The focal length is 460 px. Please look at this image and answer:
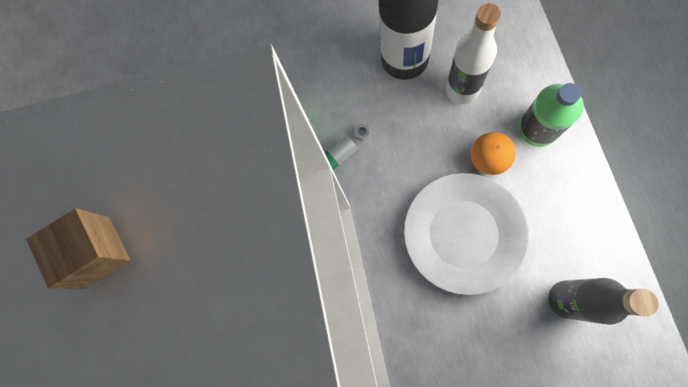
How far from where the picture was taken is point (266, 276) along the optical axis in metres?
0.255

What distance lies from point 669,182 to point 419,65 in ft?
3.495

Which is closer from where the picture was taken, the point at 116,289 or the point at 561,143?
the point at 116,289

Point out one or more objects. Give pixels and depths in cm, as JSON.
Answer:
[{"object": "bottle", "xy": [600, 300], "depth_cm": 58.2}, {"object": "battery", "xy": [340, 151], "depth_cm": 79.8}]

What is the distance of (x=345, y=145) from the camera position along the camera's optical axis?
0.798 metres

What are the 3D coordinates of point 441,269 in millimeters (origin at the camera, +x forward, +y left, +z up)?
(761, -160, -125)

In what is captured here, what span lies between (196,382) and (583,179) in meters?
0.726

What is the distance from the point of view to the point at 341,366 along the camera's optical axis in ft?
1.623

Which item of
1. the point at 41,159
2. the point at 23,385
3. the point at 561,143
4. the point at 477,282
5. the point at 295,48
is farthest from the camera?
the point at 295,48

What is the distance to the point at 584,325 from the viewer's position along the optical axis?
73.1 cm

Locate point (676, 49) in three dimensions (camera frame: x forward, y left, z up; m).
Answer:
(1.494, -1.068, 0.463)

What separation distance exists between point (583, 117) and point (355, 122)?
39.5 cm

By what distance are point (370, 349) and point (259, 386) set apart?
536 millimetres

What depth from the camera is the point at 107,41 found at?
92.9 centimetres

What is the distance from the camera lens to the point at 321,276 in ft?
1.695

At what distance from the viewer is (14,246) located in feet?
0.897

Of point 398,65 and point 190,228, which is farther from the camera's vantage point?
point 398,65

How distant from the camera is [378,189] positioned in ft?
2.658
